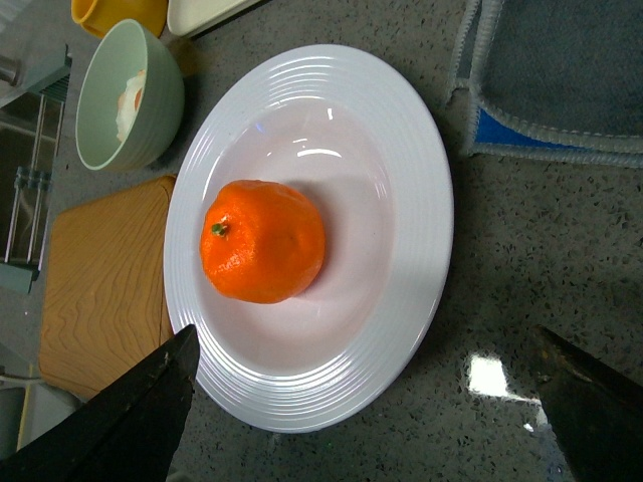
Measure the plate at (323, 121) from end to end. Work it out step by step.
Real size ~ 20.9 cm
Edge pixels: (279, 430), (338, 46)
Size in the image = sqrt((338 - 279)**2 + (430 - 46)**2) = 389 px
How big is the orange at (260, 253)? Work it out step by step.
Real size ~ 6.7 cm
Edge pixels: (251, 302), (275, 182)
Size in the image = sqrt((275 - 251)**2 + (302 - 182)**2) = 122 px
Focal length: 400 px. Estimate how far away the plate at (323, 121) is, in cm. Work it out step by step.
Depth = focal length * real size / size in the image = 400 * 20.9 / 389 = 21.5 cm
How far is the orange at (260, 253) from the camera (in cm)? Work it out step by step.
Depth = focal length * real size / size in the image = 400 * 6.7 / 122 = 22.0 cm
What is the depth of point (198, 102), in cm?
36.2
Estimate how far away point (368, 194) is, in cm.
22.5
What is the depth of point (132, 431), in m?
0.071
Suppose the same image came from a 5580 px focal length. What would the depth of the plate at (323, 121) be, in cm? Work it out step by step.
Depth = focal length * real size / size in the image = 5580 * 20.9 / 389 = 299.8 cm
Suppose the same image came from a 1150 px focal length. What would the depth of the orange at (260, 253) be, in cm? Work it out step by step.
Depth = focal length * real size / size in the image = 1150 * 6.7 / 122 = 63.2 cm
